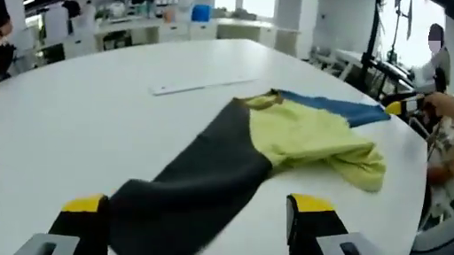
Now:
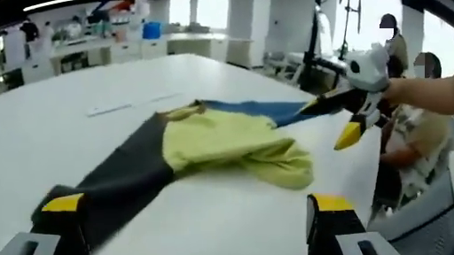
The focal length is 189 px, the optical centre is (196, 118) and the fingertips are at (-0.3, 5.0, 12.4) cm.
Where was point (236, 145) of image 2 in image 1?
[331, 143]
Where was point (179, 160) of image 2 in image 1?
[276, 155]
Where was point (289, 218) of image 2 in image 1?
[369, 221]
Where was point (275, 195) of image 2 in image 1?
[358, 197]
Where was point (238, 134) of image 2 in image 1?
[322, 130]
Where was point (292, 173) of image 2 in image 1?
[372, 177]
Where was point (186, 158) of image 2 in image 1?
[285, 153]
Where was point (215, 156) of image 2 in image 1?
[311, 153]
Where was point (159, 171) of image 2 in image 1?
[255, 165]
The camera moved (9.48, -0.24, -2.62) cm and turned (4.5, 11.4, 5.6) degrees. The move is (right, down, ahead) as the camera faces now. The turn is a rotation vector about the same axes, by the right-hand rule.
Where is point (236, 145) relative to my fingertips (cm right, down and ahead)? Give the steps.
Match in image 1: (331, 143)
Lens distortion: too large to triangulate
Depth by eye ≈ 30.2 cm
Right of the camera ≈ 6.6 cm
Down from the camera ≈ 4.4 cm
Offset = (right, down, depth) − fingertips = (6.6, 4.4, 30.2) − (-0.3, 5.0, 12.4) = (6.9, -0.6, 17.8) cm
Would the fingertips close on that exact spot? no
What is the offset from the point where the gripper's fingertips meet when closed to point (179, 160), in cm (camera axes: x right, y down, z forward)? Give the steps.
Match in image 1: (276, 155)
Lens distortion: too large to triangulate
Depth by eye ≈ 28.1 cm
Right of the camera ≈ -2.6 cm
Down from the camera ≈ 6.5 cm
Offset = (right, down, depth) − fingertips = (-2.6, 6.5, 28.1) − (-0.3, 5.0, 12.4) = (-2.3, 1.5, 15.7) cm
Would the fingertips close on that exact spot? no
